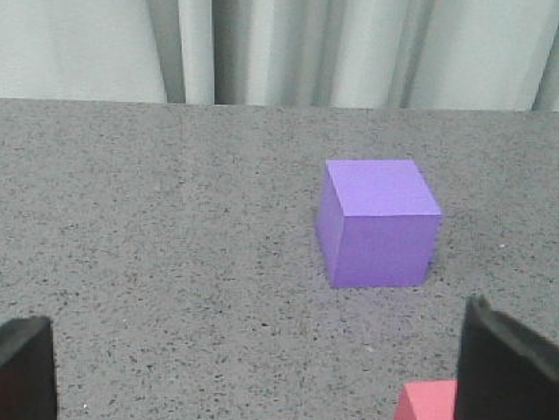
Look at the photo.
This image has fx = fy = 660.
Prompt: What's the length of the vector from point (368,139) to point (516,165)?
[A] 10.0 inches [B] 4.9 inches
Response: B

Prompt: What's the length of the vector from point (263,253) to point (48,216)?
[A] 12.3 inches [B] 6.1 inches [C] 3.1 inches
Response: B

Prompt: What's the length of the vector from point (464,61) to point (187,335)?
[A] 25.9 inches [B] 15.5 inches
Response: B

